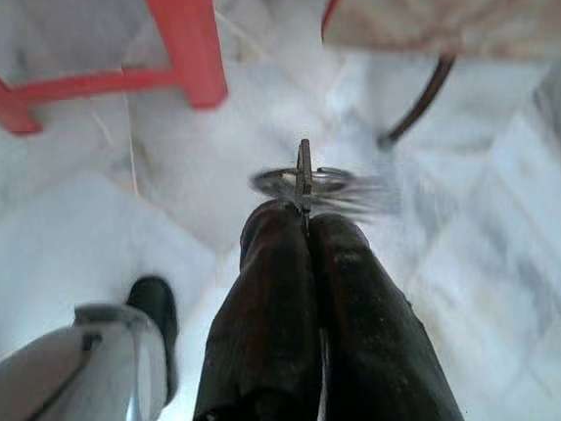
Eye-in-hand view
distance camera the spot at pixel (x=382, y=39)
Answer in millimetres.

394 millimetres.

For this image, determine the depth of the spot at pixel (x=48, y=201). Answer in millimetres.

594 millimetres.

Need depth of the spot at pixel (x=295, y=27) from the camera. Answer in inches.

26.5 inches.

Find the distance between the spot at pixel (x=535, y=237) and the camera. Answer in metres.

0.747 metres.

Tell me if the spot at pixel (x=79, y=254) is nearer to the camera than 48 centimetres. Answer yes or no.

No.

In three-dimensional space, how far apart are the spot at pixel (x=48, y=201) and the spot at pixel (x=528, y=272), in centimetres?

84.4 centimetres.

